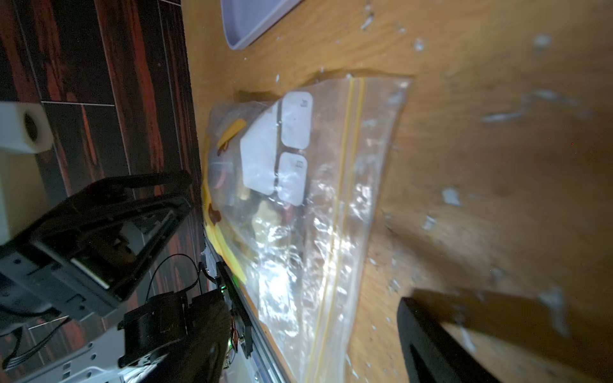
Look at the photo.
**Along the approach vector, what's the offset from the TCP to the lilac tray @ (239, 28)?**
About 179 mm.

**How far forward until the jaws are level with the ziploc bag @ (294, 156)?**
About 52 mm.

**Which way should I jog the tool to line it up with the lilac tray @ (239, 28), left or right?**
Left.

